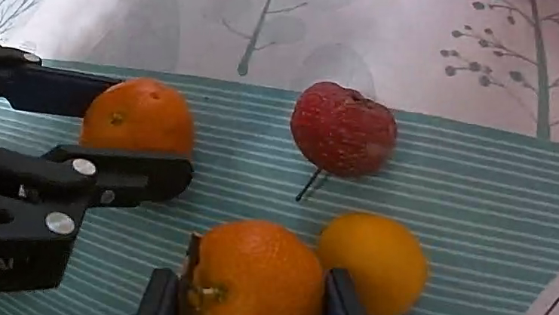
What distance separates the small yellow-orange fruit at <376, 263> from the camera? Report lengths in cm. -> 12.8 cm.
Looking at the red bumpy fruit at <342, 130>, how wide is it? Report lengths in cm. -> 3.6 cm.
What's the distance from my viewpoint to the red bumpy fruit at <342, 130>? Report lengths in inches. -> 5.7 in.
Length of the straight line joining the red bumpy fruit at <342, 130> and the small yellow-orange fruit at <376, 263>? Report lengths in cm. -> 4.3 cm.
